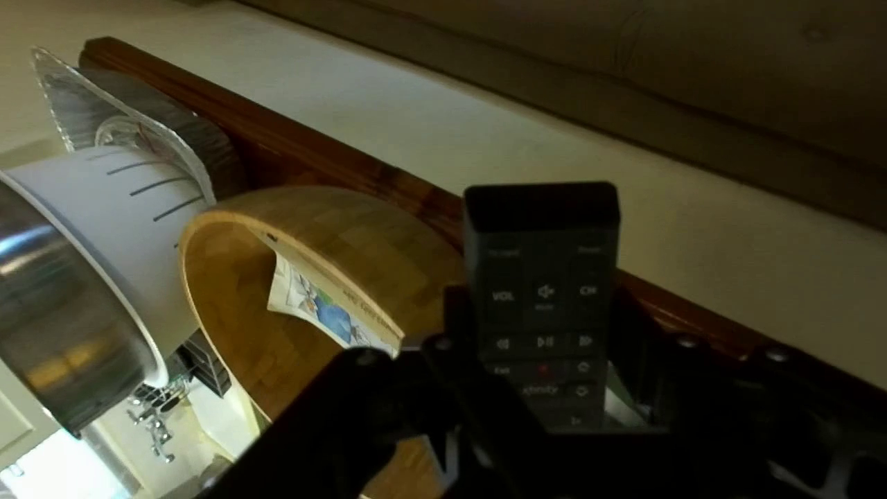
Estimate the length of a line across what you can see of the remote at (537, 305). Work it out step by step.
True span: about 4.1 cm
Edges: (474, 306), (610, 304)
Apparent span = sqrt((610 - 474)^2 + (306 - 304)^2) = 136 px
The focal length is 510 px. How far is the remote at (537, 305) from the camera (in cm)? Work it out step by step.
Distance from the camera = focal length * true span / apparent span = 510 * 4.1 / 136 = 15.4 cm
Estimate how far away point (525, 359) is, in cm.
15.9
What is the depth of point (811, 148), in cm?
59.2
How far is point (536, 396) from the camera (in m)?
0.163
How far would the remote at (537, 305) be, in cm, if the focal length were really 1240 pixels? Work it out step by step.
Distance from the camera = focal length * true span / apparent span = 1240 * 4.1 / 136 = 37.4 cm
